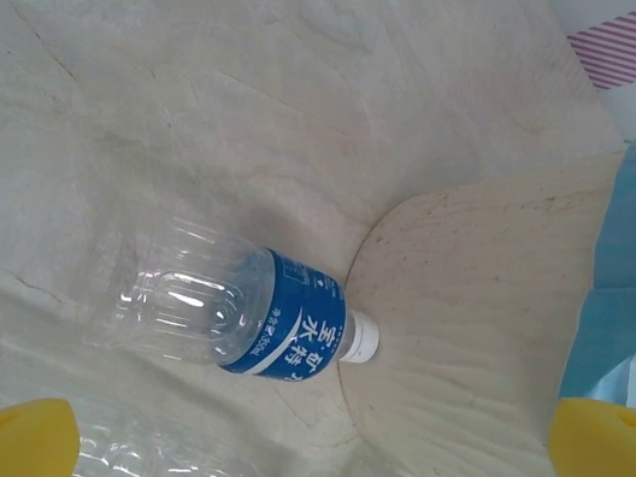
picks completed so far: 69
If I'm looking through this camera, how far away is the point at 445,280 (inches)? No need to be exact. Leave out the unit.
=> 10
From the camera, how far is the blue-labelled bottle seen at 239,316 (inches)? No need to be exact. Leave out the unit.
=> 9
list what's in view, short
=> Clear plastic bottles, beige curved object, blue item, yellow gripper tips, marbled surface
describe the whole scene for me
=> A clear plastic bottle with a blue label and white cap lies on a pale marbled surface, with more clear plastic at the bottom left. Its cap is next to a beige, curved object, and there is something light blue on the right. Two yellow gripper tips show at the bottom corners.
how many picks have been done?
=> 69 picks
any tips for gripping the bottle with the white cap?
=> Grip it gently around the body, since the thin plastic can crush easily.
